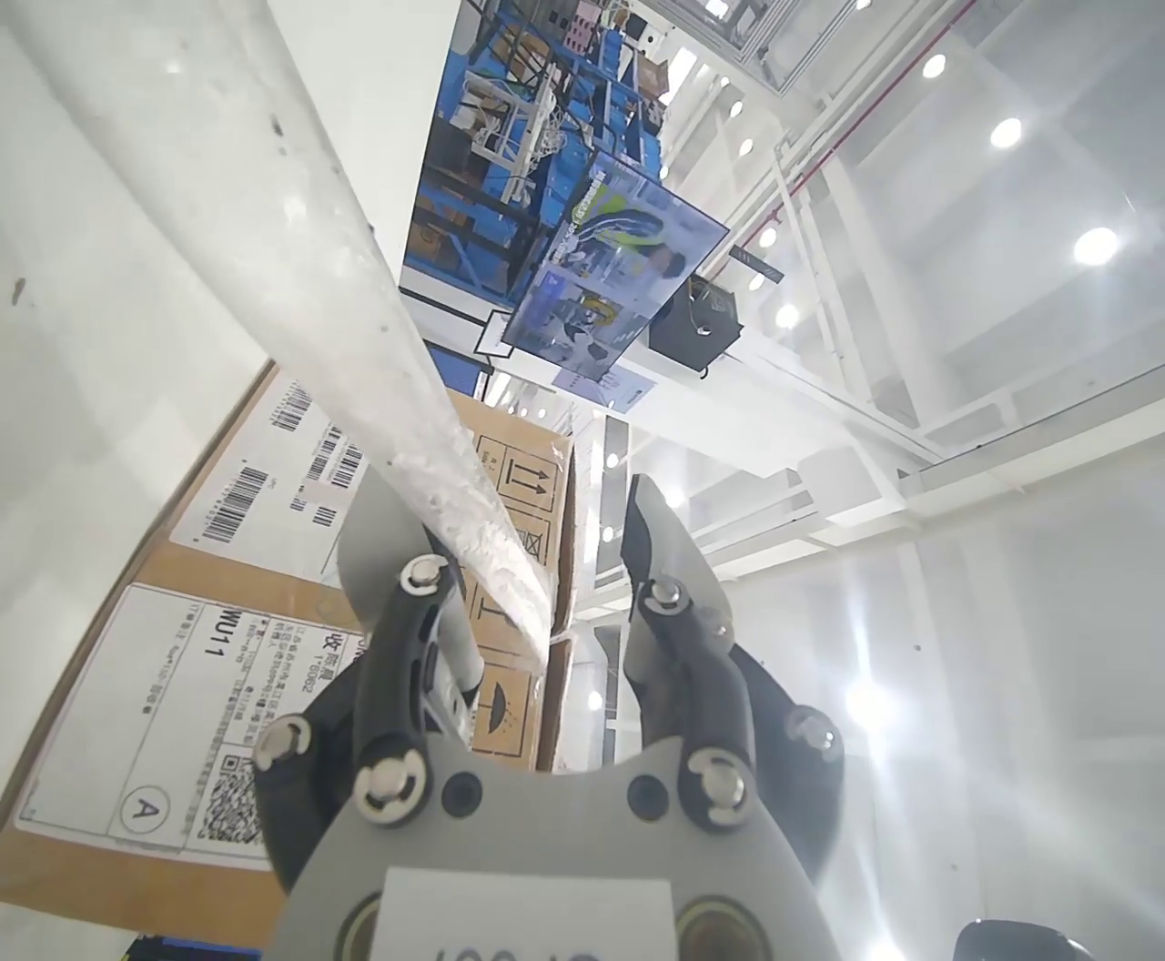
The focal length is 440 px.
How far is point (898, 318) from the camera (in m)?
4.319
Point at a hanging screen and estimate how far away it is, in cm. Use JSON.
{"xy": [618, 271], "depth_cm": 251.8}
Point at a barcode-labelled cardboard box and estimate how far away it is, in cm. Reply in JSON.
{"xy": [228, 636], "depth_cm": 15.5}
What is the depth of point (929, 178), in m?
3.950
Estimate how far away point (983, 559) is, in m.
3.785
